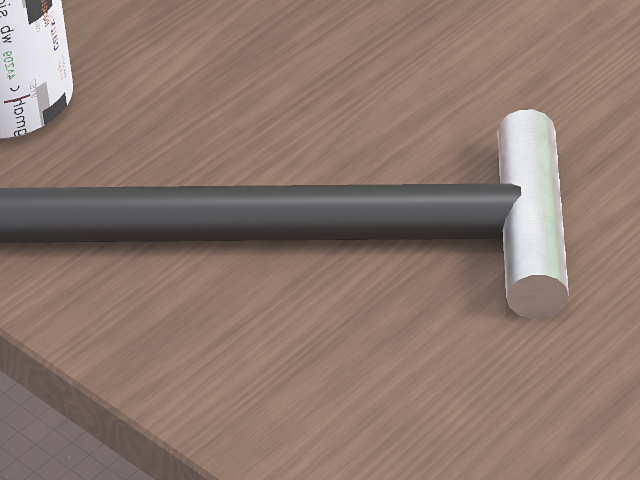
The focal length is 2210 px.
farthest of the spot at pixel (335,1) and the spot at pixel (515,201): The spot at pixel (335,1)
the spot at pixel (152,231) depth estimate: 99 centimeters
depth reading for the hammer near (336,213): 99 centimeters
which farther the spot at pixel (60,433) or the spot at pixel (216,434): The spot at pixel (60,433)
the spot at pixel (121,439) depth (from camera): 94 centimeters
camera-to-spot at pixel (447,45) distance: 110 centimeters
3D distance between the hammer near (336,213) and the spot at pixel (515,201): 8 centimeters
